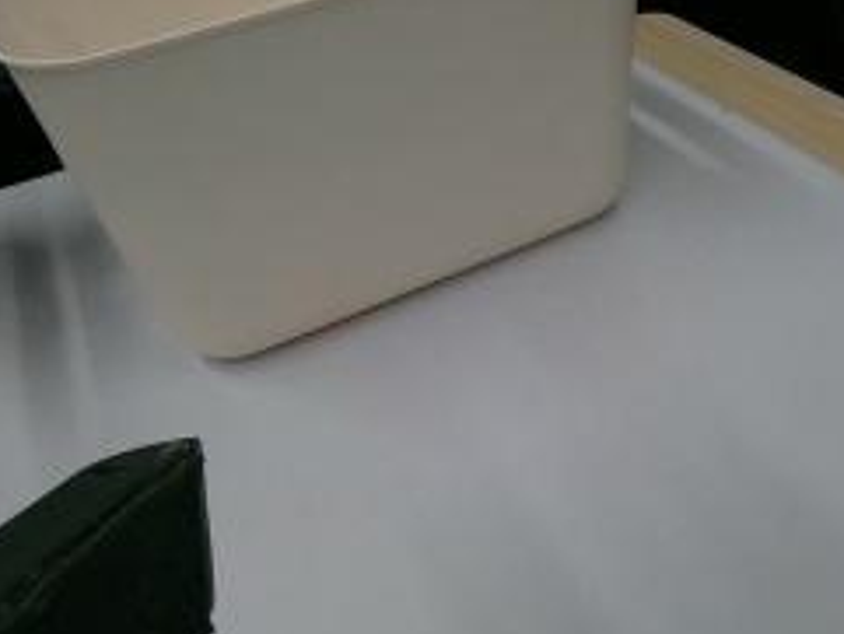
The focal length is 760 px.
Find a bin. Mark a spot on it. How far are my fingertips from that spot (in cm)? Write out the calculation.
Where the fingertips would meet: at (563, 450), depth ≈ 11.2 cm
Bin: at (341, 145), depth ≈ 30.0 cm
Ahead = object depth - fingertip depth = 30.0 - 11.2 = 18.8 cm
Right of the fingertips ≈ -7.3 cm
Down from the fingertips ≈ -10.9 cm
Straight-line distance = sqrt(ahead^2 + right^2 + down^2) = sqrt(18.8^2 + (-7.3)^2 + (-10.9)^2) = 22.9 cm
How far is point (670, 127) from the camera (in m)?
0.463
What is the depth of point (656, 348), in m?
0.339
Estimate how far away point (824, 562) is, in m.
0.262
